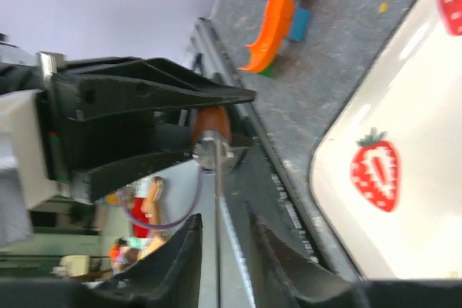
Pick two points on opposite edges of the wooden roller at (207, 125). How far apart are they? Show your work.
Actual span ≈ 2.4 cm
Edge pixels: (193, 127), (230, 124)
Span in pixels = sqrt((230 - 193)^2 + (127 - 124)^2) = 37 px
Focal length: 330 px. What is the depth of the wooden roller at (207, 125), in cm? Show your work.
Distance = focal length * actual span / span in pixels = 330 * 2.4 / 37 = 21.4 cm
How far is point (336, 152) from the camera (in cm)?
30.4
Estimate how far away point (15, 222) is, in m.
0.141
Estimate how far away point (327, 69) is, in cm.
33.9
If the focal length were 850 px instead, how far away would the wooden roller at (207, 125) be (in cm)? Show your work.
Distance = focal length * actual span / span in pixels = 850 * 2.4 / 37 = 55.1 cm
